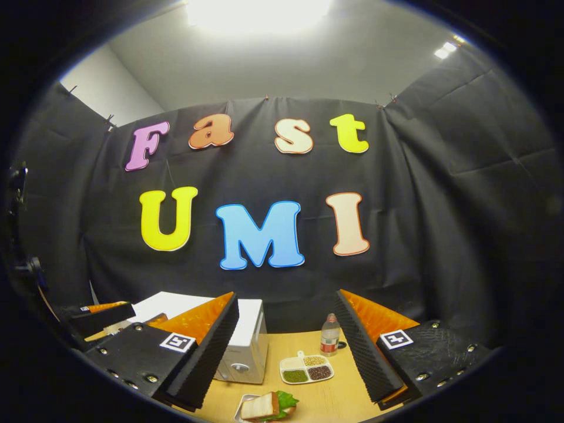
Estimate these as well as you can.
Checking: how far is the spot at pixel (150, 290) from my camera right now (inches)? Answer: around 26.4 in
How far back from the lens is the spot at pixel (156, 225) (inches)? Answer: around 28.2 in
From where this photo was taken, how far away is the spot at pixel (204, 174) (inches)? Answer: around 30.6 in
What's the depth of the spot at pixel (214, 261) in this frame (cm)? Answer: around 72.8 cm
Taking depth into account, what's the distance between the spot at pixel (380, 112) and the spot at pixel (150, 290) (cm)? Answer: around 169.1 cm
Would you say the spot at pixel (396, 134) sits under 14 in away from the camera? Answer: no
